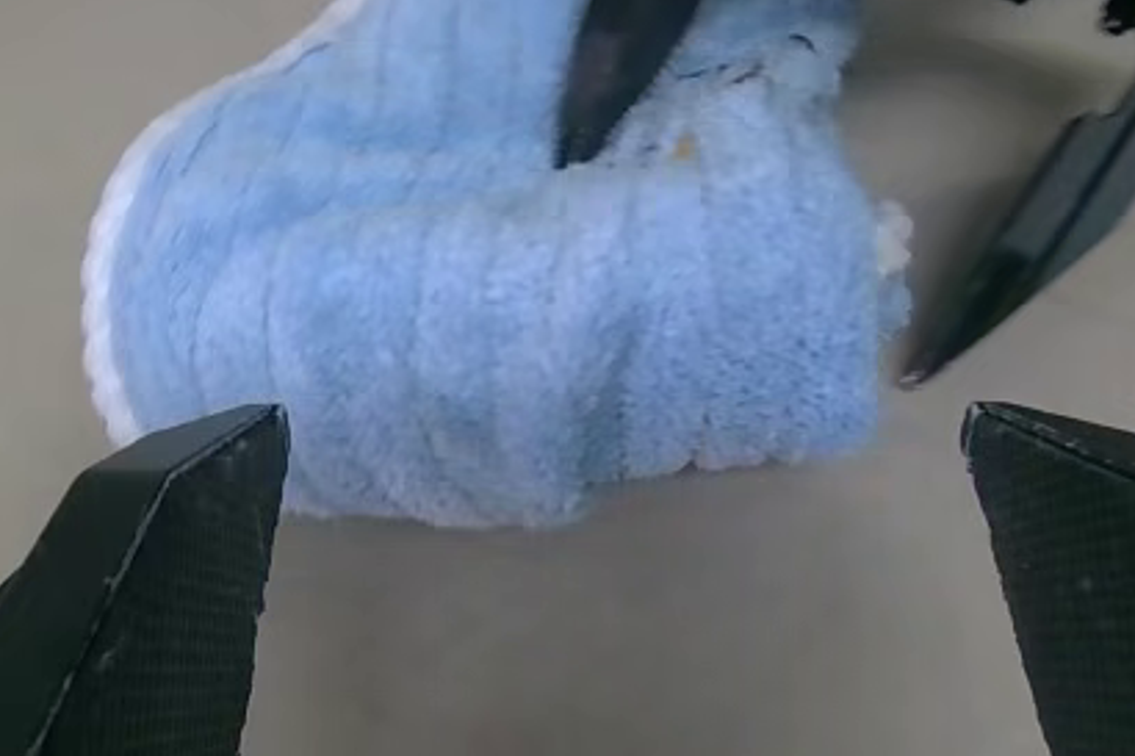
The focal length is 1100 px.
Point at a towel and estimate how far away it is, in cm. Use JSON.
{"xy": [347, 239], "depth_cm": 16.7}
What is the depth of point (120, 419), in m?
0.184
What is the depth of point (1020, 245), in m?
0.175
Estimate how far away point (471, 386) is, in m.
0.157
